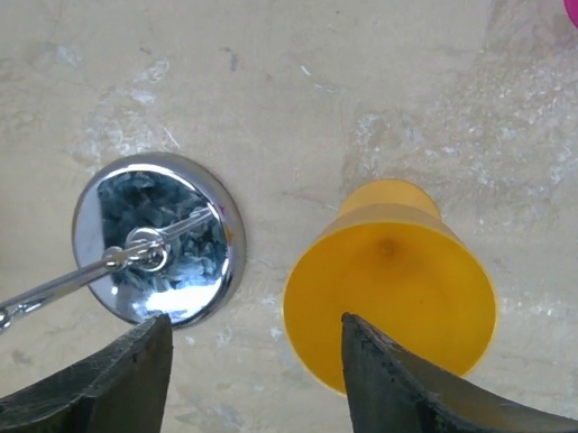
Please report the distance between the lens and pixel <480, 279>.
187 millimeters
Please report the distance between the lens and pixel <464, 313>.
193 millimeters
Please report the distance between the lens and pixel <343, 45>.
341 millimeters
